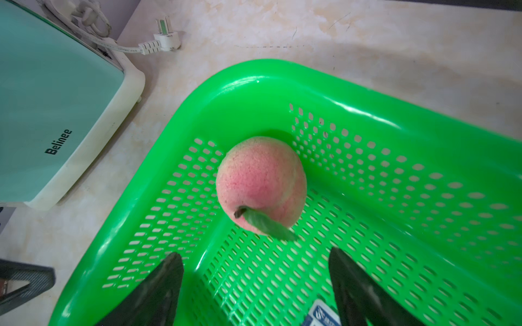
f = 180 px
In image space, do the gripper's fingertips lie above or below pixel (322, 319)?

Above.

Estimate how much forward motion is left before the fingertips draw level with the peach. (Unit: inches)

Around 1.6 in.

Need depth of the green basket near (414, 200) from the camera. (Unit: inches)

Around 4.3 in.

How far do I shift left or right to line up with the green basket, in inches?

3.8 in right.

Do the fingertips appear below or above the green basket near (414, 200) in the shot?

Below.

